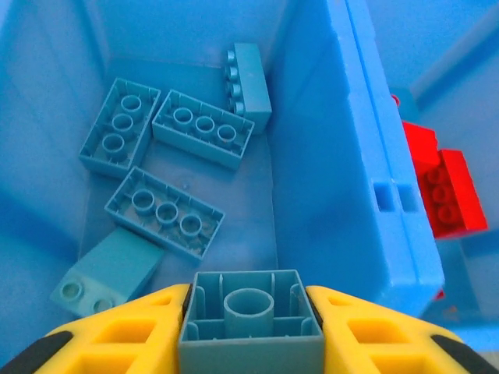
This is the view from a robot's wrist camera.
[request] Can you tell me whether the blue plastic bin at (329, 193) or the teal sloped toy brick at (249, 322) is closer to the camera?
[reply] The teal sloped toy brick
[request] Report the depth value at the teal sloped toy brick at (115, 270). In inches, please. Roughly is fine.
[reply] Roughly 6 inches
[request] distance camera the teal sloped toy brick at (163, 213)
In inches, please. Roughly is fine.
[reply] Roughly 7 inches
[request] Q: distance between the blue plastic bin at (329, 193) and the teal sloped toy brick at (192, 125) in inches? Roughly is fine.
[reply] Roughly 4 inches
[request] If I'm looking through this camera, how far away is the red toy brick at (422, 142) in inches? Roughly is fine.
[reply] Roughly 9 inches
